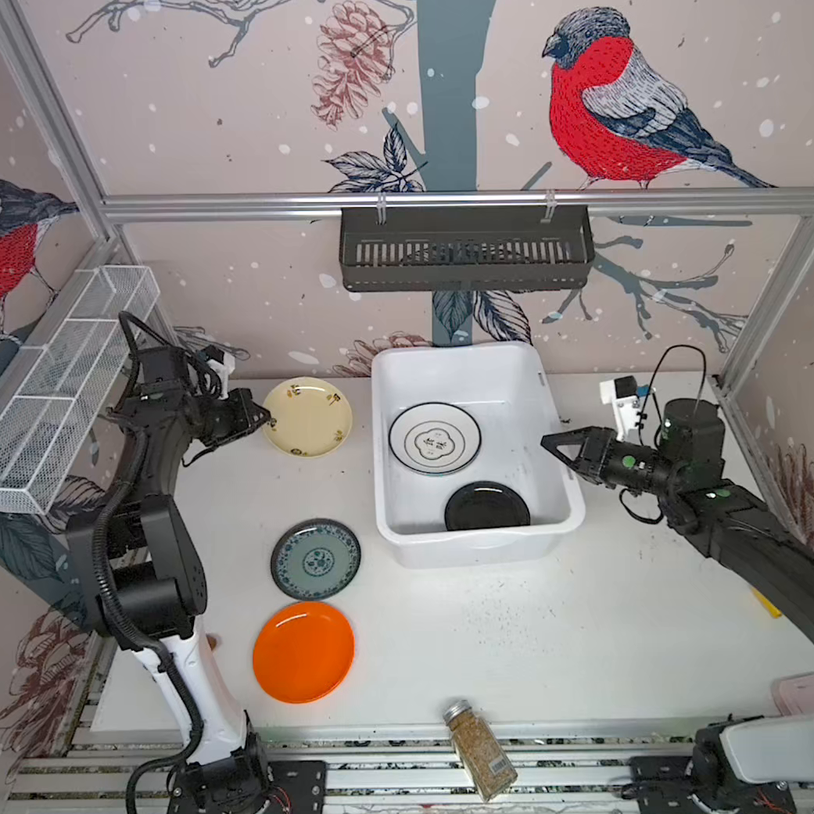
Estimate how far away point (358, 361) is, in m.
1.237
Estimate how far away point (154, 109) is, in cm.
85.6
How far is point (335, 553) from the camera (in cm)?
97.8
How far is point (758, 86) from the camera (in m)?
0.835
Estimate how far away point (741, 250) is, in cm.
103.5
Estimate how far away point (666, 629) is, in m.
0.889
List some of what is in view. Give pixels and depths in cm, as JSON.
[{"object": "white plate green rim", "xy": [428, 439], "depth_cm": 111.8}, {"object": "teal patterned plate", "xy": [316, 557], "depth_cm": 97.0}, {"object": "orange plate", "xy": [305, 649], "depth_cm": 86.8}, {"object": "glass spice jar", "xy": [493, 775], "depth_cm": 71.9}]
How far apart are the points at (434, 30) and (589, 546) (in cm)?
81.9
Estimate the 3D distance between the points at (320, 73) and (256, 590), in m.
0.801
